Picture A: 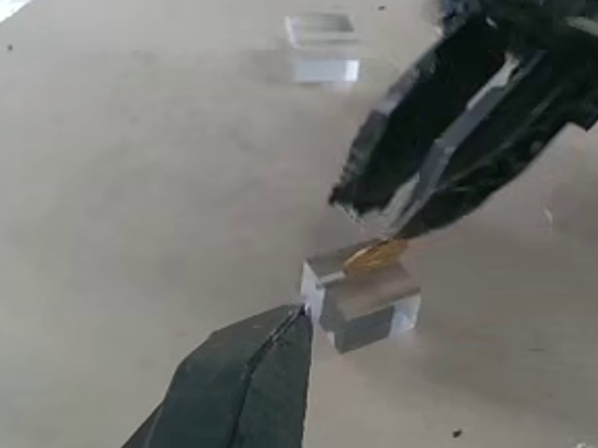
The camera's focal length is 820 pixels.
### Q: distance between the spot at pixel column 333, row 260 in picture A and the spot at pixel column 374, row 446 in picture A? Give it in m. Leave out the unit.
0.063

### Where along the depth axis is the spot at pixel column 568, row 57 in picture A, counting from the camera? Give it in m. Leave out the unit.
0.225

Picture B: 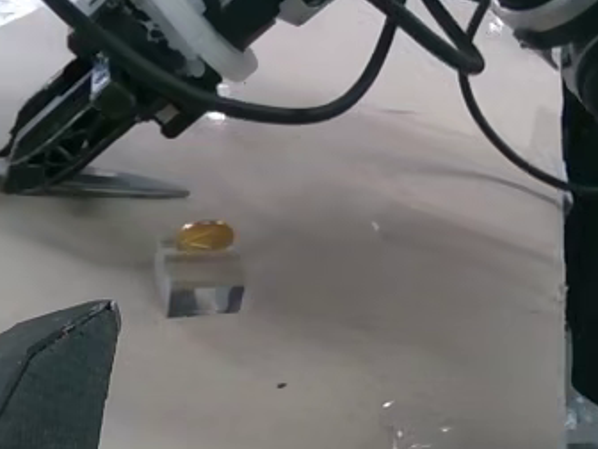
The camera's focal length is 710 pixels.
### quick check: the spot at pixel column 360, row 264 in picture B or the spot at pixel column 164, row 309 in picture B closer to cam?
spot at pixel column 164, row 309 in picture B

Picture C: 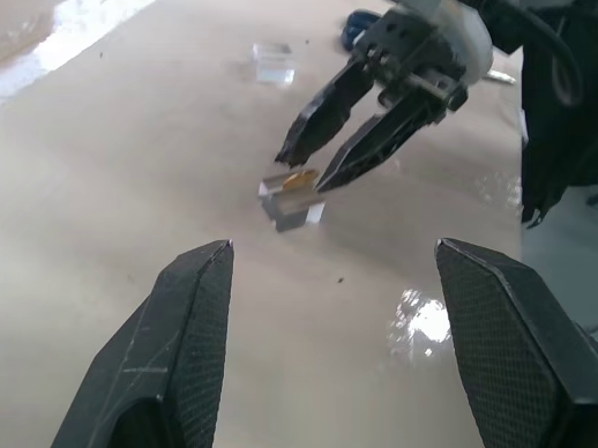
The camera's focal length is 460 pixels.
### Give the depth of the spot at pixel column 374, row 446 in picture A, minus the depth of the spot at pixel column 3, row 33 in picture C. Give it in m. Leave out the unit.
-0.107

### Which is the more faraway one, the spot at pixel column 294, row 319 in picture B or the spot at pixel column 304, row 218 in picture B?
spot at pixel column 304, row 218 in picture B

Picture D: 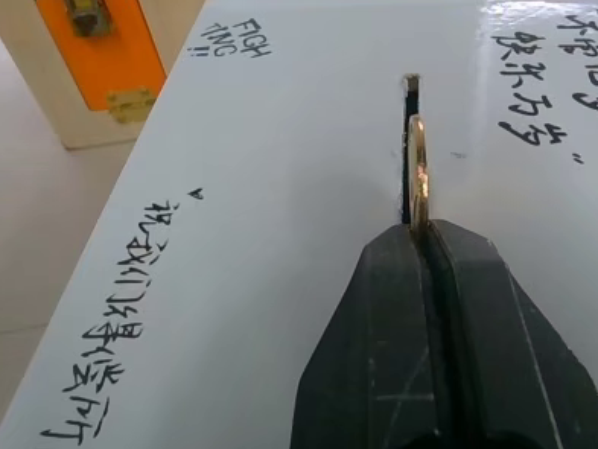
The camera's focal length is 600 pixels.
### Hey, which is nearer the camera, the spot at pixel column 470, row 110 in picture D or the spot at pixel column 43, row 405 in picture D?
spot at pixel column 43, row 405 in picture D

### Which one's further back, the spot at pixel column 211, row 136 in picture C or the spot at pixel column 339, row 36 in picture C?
spot at pixel column 339, row 36 in picture C

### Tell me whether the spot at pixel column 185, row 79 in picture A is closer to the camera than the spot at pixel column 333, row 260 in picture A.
no

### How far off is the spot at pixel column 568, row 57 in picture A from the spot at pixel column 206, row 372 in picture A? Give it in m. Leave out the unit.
0.180

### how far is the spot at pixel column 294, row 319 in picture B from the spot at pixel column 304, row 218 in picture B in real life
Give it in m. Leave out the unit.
0.071

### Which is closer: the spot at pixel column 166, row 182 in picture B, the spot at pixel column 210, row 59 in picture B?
spot at pixel column 210, row 59 in picture B

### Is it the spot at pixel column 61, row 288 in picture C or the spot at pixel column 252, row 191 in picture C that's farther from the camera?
spot at pixel column 252, row 191 in picture C

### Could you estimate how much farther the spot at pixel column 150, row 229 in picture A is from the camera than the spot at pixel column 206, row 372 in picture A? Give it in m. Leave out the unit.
0.205

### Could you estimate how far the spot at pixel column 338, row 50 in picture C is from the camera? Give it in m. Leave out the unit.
0.408

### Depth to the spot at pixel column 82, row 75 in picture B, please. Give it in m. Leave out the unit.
0.280

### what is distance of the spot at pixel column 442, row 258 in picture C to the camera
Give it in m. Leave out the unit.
0.100

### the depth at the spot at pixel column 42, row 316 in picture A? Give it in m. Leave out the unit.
0.247

